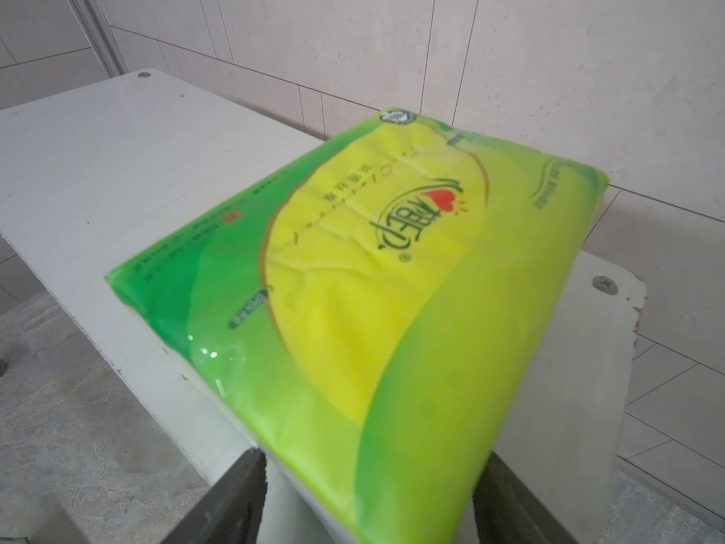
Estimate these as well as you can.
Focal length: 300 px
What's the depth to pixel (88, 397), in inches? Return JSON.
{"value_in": 19.0}
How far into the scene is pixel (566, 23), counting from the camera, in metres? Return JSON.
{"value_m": 0.228}
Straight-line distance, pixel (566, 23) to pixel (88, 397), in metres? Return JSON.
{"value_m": 0.733}
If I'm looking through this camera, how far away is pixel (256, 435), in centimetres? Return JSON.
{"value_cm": 7.0}
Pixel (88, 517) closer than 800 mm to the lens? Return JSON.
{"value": true}
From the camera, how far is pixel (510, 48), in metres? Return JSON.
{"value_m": 0.254}
